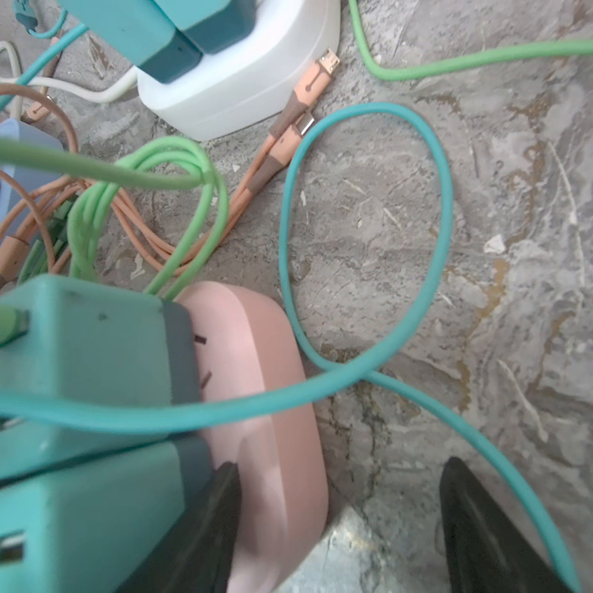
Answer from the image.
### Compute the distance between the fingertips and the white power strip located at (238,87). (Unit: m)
About 0.139 m

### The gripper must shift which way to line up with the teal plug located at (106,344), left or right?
Left

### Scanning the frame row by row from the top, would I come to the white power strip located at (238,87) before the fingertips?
Yes

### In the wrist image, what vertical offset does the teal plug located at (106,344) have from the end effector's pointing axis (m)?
0.040 m up

